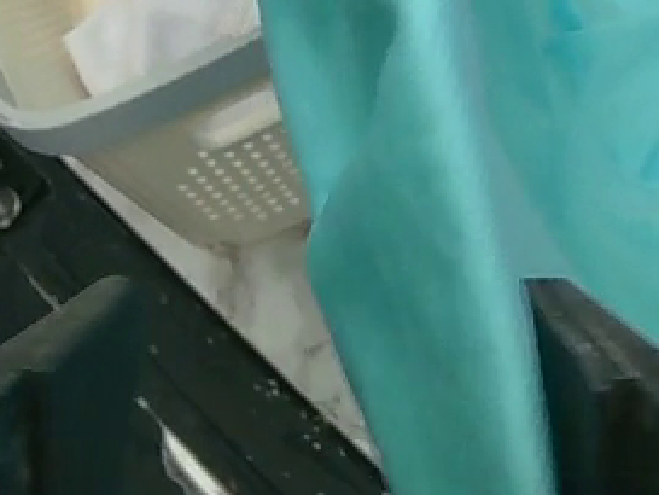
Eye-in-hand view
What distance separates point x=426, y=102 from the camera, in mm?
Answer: The depth is 119 mm.
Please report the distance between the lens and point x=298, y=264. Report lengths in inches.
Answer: It's about 22.3 in away.
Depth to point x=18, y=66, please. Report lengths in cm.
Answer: About 48.1 cm from the camera.
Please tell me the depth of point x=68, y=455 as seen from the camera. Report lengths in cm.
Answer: About 11.6 cm from the camera.
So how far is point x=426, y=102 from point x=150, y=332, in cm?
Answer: Approximately 48.0 cm.
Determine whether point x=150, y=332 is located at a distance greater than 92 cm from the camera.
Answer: No
